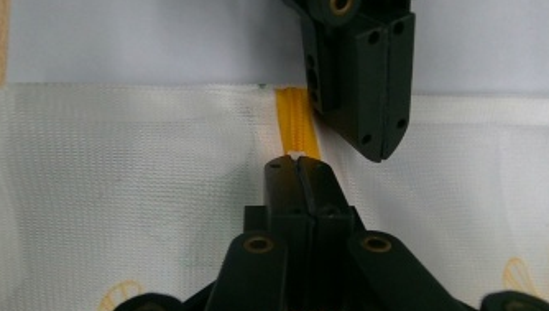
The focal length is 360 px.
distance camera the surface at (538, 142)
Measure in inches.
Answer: 5.0
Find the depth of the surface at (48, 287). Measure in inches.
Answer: 4.0
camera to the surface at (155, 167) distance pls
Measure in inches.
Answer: 4.2
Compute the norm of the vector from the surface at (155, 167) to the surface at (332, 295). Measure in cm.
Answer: 6.6
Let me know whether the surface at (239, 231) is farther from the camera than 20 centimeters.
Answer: No
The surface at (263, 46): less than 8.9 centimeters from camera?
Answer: No
